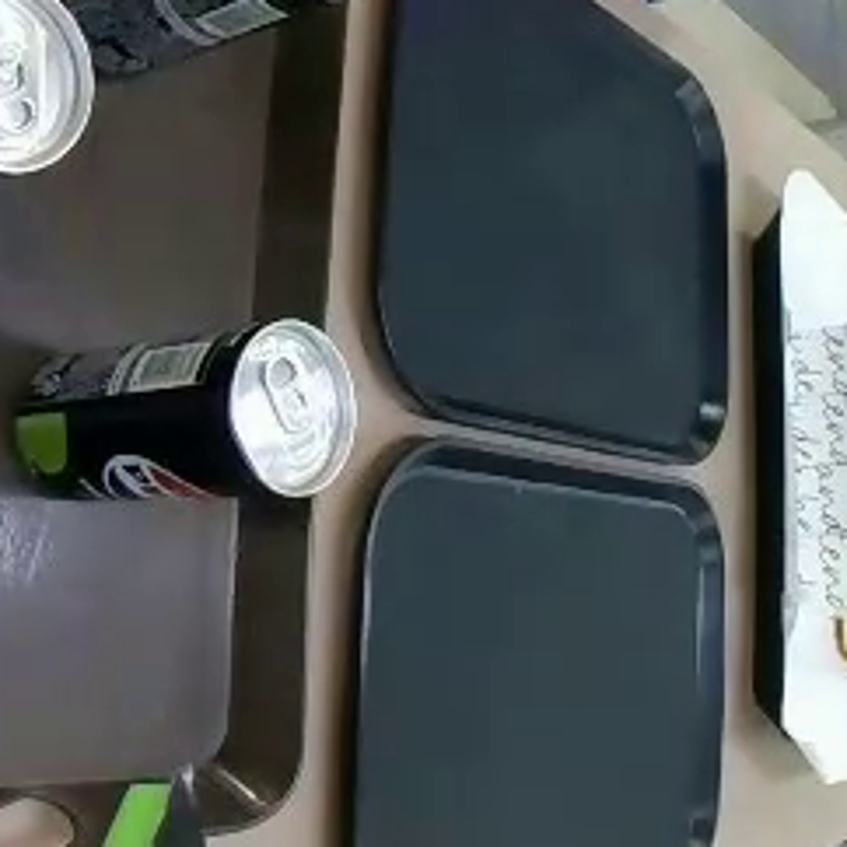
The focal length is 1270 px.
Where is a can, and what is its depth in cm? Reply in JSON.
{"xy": [239, 414], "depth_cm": 34.7}
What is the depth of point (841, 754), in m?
0.92
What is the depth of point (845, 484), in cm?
92.4
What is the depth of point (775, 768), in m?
0.89
